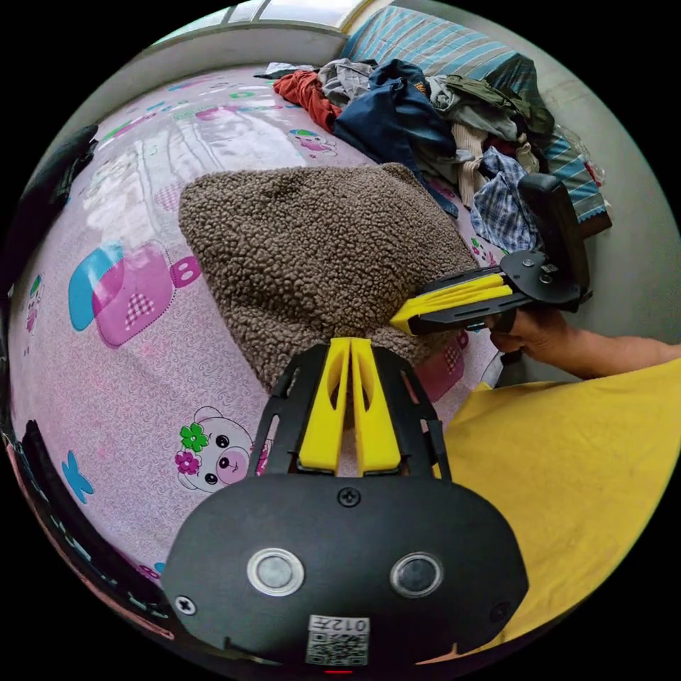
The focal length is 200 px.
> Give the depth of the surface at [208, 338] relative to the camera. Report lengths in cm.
The camera is 20 cm from the surface at [208, 338].
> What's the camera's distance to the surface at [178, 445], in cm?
That's 17 cm.
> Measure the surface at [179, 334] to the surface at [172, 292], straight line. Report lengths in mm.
approx 57 mm
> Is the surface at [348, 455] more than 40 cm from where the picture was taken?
No.
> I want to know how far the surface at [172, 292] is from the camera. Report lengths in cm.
About 19 cm.
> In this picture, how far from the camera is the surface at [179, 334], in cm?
19 cm from the camera.
